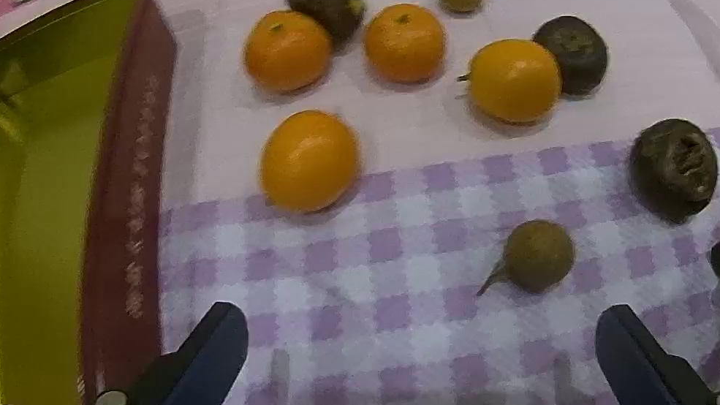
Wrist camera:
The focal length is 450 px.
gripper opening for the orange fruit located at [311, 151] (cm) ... 3.8
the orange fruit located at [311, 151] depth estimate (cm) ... 16.0
